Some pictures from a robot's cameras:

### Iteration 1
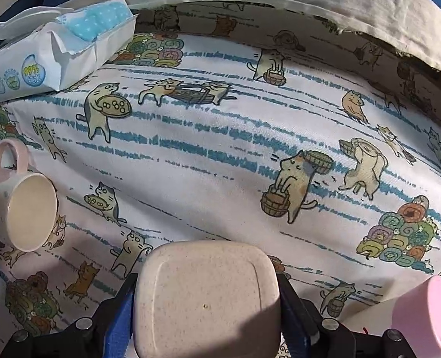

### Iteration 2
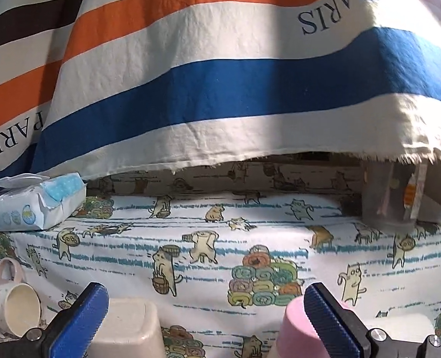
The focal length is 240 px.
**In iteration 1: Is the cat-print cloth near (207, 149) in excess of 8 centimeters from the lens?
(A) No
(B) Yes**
B

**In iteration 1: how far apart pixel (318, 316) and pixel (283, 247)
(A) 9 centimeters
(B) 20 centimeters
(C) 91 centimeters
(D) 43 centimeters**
A

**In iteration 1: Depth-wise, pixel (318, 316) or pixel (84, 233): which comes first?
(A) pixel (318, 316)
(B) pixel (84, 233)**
A

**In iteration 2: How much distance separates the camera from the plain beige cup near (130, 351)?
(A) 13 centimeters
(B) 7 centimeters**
A

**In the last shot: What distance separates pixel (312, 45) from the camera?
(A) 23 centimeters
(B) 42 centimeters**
A

